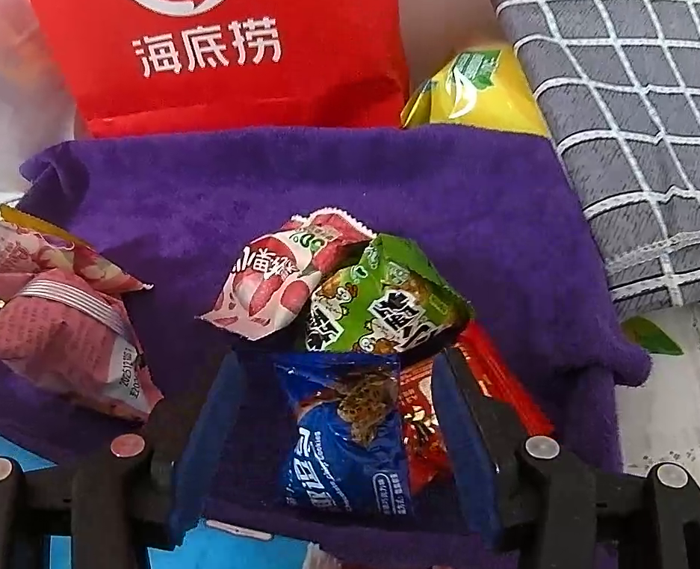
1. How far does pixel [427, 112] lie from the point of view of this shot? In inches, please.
Its depth is about 10.4 in.
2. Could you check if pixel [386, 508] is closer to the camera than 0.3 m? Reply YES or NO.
YES
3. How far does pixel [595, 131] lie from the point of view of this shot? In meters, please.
It's 0.203 m away.
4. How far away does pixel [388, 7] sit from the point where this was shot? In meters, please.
Its depth is about 0.209 m.
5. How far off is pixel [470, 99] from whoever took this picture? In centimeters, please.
24.8 cm.
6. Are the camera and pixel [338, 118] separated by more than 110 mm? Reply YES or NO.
YES
